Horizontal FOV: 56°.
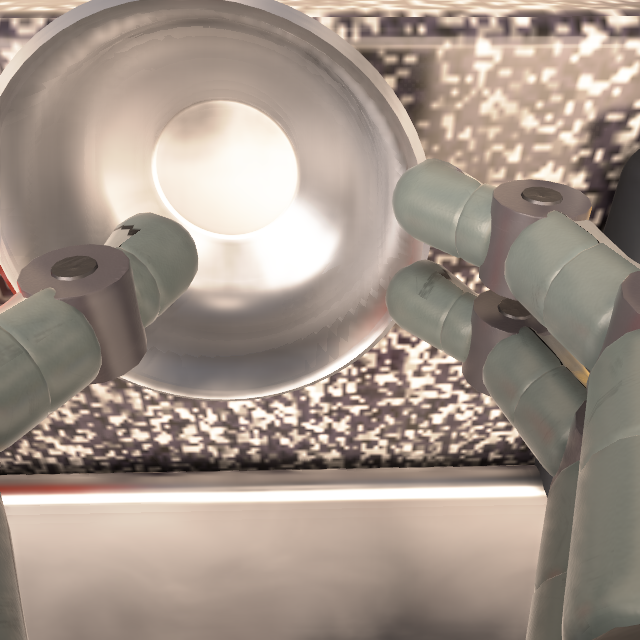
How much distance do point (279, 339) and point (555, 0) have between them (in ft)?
0.408

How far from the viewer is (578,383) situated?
97 millimetres

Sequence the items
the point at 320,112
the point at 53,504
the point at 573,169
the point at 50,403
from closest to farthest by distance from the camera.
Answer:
the point at 50,403, the point at 320,112, the point at 573,169, the point at 53,504

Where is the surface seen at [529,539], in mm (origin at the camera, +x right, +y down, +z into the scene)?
(87, 91, 249)

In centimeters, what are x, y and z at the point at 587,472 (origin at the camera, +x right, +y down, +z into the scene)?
(2.7, 1.5, 6.1)

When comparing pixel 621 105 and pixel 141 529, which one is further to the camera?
pixel 141 529

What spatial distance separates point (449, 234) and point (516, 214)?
0.015 meters

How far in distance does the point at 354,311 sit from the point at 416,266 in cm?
3.4

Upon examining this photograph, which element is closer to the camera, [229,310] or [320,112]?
[320,112]

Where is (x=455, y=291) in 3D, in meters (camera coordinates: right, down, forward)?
(0.027, -0.006, 0.121)

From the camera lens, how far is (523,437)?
10.3cm

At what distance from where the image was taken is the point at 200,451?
0.240 metres

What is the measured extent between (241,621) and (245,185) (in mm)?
211

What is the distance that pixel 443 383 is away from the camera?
222 millimetres

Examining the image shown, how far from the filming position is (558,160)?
6.84 inches

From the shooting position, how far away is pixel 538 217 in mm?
96

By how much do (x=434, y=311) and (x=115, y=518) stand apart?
17.2cm

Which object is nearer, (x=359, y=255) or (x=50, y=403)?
(x=50, y=403)

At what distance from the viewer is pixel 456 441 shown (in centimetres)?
24.0

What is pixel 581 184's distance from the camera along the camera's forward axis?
0.178m

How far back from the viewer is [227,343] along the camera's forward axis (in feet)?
0.564

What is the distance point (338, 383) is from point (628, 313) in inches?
5.99

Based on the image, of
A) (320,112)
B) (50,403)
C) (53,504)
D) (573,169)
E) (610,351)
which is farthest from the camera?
(53,504)
